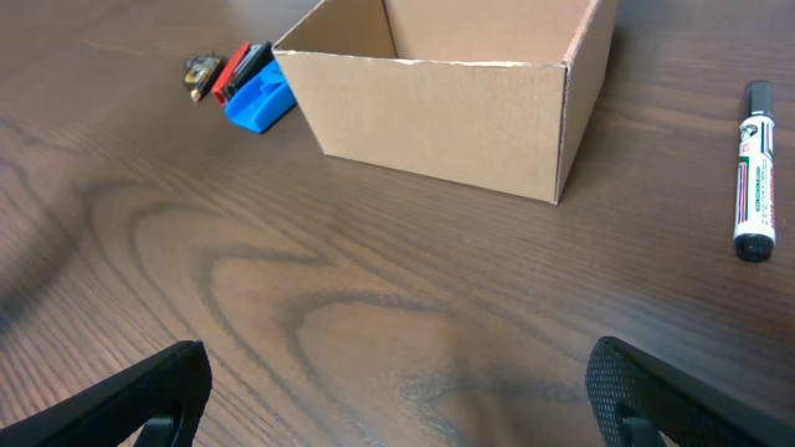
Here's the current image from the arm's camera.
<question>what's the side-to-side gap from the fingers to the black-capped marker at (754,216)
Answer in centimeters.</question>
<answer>18.3cm right.</answer>
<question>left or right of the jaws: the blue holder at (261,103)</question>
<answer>Left.</answer>
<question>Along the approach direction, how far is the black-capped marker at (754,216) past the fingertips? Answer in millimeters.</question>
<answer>About 116mm.</answer>
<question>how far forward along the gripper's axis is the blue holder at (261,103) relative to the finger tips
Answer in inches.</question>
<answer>About 13.0in.</answer>
